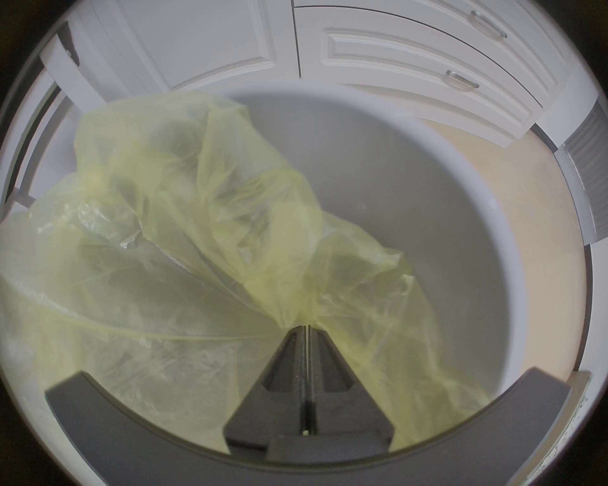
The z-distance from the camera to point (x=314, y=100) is 337 millimeters.
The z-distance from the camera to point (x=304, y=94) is 322 millimeters.
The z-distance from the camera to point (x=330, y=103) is 343 millimeters.
